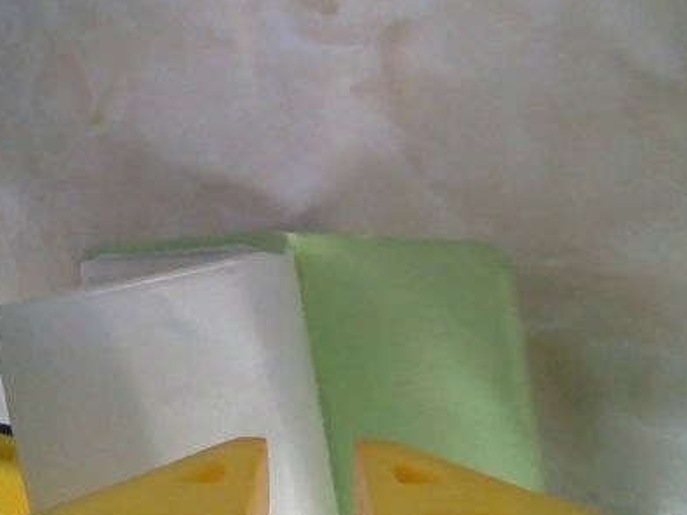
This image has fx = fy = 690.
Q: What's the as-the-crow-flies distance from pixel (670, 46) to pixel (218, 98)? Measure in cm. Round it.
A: 10 centimetres.
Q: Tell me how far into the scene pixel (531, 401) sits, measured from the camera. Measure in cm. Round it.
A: 14 centimetres.
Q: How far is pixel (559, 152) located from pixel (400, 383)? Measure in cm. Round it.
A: 6 centimetres.
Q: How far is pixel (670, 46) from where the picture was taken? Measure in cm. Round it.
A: 12 centimetres.
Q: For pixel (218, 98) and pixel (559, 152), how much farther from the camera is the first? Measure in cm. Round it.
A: 4 centimetres.
